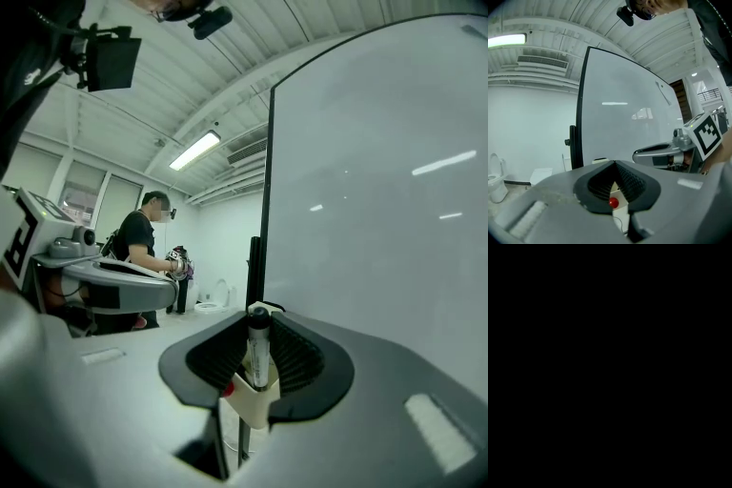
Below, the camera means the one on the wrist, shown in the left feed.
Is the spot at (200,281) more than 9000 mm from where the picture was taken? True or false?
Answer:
False
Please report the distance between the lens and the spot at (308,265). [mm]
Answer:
205 mm from the camera.
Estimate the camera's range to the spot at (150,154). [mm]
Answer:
Somewhere near 2343 mm.
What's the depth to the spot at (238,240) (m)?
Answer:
Approximately 3.093 m.
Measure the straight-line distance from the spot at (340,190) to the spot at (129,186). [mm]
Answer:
I get 4110 mm.
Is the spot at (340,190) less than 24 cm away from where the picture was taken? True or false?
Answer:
True
